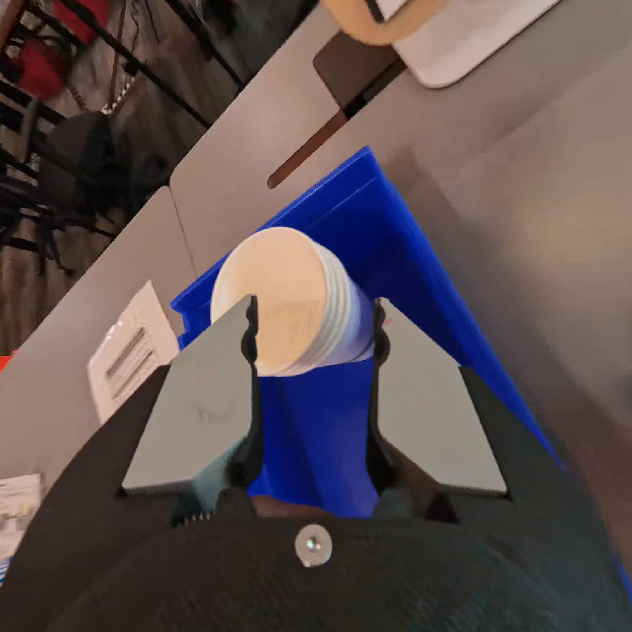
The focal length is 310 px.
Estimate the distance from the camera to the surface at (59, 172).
144.6 cm
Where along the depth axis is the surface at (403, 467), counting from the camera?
6.6 cm
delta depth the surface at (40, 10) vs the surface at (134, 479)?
274.8 cm
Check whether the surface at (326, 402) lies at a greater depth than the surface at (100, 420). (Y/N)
N
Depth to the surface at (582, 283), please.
21.8 cm
